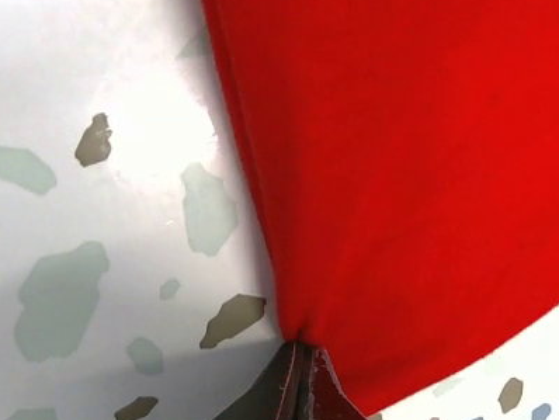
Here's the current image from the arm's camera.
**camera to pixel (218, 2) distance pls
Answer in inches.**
4.4 inches

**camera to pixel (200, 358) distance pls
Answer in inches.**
5.3 inches

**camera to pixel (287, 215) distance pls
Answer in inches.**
5.1 inches

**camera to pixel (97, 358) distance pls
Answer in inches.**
4.8 inches

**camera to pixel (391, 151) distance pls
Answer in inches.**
5.5 inches

